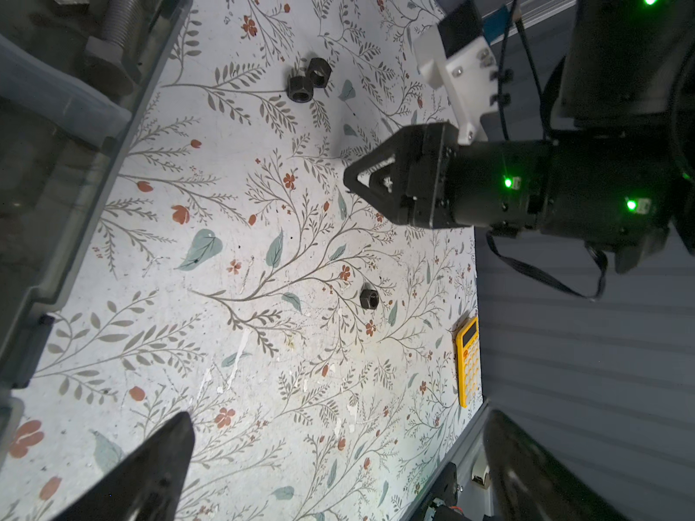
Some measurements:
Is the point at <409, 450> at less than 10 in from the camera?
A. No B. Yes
A
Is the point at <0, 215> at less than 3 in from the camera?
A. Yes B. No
B
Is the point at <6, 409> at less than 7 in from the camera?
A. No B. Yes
B
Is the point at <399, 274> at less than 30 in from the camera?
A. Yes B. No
A
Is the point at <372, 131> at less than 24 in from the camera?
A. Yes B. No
A
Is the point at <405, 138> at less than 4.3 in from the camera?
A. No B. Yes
A
